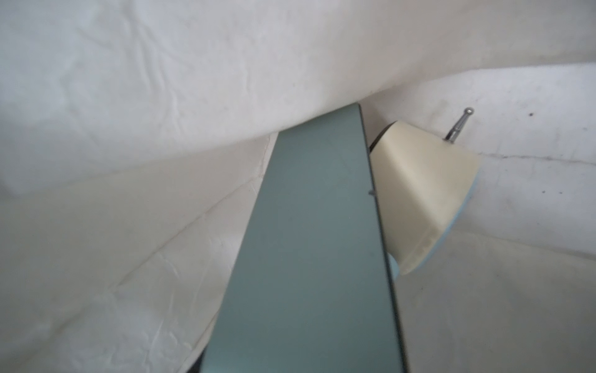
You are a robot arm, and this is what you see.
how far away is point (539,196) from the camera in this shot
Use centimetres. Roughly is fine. 13
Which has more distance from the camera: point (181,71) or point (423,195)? point (423,195)
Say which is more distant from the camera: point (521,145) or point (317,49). point (521,145)
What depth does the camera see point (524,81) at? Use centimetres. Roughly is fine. 10
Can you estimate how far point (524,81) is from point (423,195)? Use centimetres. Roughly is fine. 7
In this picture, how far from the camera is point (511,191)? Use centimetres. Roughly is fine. 13
